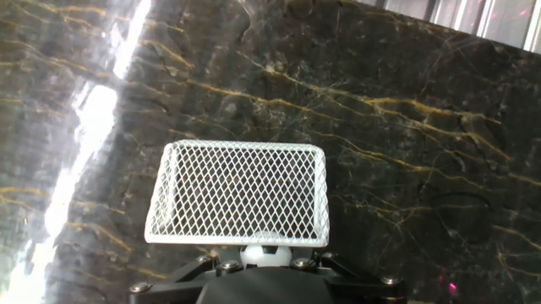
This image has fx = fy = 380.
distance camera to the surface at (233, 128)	29.4 cm
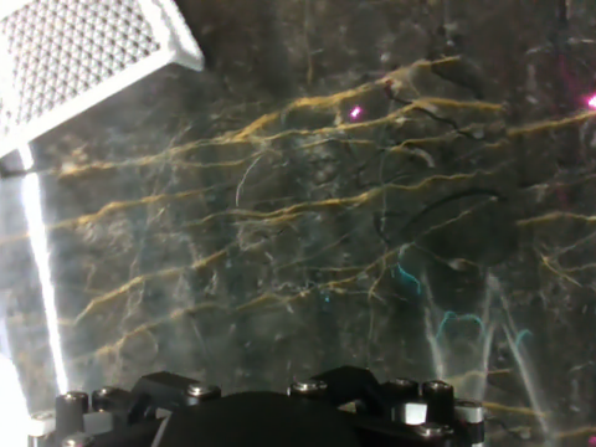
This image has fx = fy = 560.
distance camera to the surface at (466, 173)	25.7 cm
